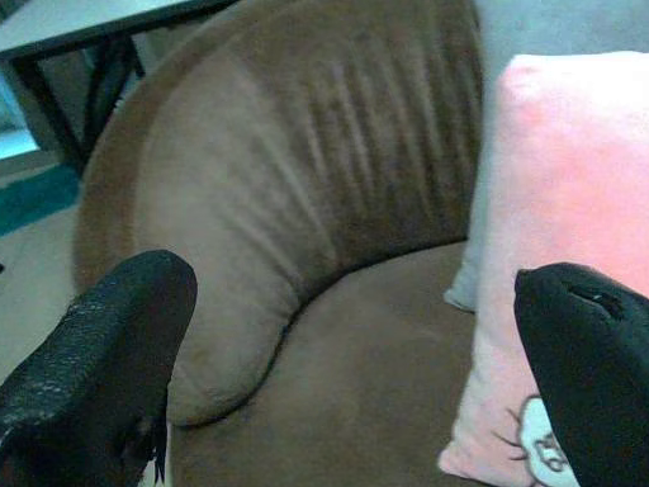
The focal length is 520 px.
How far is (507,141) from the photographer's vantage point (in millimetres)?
441

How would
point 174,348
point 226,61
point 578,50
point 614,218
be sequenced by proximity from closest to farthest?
point 174,348
point 614,218
point 578,50
point 226,61

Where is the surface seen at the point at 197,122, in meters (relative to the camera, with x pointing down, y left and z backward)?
(-0.134, 0.141, -0.571)

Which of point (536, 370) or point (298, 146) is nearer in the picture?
point (536, 370)

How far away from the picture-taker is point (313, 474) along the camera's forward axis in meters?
0.526

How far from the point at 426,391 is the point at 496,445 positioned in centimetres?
13.3

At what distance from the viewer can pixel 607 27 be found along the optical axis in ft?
1.590

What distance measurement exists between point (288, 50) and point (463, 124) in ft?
0.766

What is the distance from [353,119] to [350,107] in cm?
1.5

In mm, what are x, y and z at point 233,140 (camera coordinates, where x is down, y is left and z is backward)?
(-118, 103, -589)

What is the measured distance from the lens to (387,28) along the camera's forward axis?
624 millimetres

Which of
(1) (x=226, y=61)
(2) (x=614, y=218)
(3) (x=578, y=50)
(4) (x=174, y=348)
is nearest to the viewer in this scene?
(4) (x=174, y=348)

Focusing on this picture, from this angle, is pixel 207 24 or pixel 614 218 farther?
pixel 207 24

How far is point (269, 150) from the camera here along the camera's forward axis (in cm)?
61.2

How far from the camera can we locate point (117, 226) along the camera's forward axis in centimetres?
50.6

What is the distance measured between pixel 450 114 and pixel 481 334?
0.302 m

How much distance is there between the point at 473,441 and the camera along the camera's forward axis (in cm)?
45.1

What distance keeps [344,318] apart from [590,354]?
606 millimetres

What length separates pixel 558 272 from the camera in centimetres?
9.4

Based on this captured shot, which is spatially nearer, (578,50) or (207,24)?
(578,50)

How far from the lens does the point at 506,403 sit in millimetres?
425

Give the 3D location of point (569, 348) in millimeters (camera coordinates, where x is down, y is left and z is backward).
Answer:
(17, -39, -83)

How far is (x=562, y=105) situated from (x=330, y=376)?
0.375 metres
